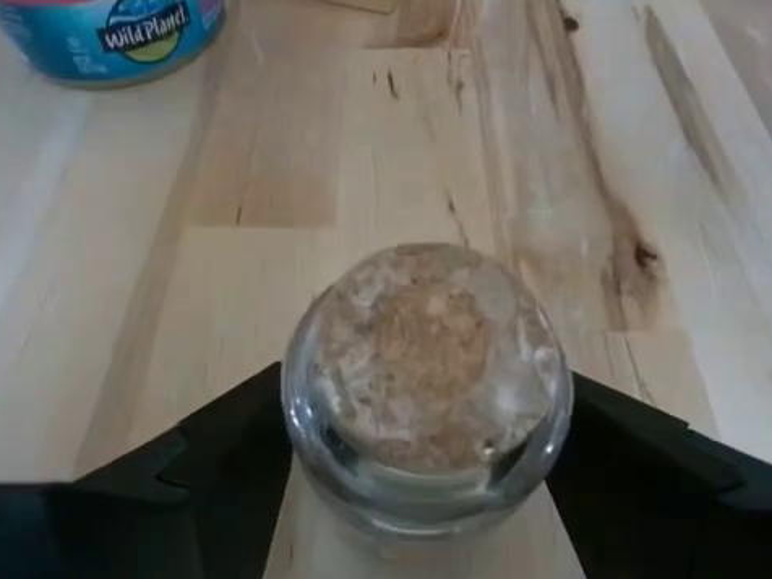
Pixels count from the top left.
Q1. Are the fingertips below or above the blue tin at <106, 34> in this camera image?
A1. below

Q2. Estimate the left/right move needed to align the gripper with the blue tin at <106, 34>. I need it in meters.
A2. 0.088 meters to the left

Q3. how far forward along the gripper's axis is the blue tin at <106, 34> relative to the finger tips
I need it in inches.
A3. 3.5 inches

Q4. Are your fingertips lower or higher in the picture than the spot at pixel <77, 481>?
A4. higher

